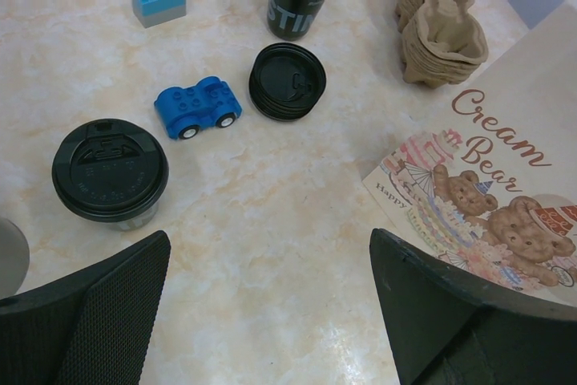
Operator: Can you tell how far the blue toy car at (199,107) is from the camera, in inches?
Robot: 15.5 inches
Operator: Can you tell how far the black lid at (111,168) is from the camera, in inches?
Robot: 11.0 inches
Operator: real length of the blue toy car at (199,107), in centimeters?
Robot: 9.4 centimeters
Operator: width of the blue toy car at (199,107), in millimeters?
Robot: 50 millimeters
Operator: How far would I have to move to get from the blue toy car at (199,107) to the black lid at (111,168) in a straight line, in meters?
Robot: 0.147 meters
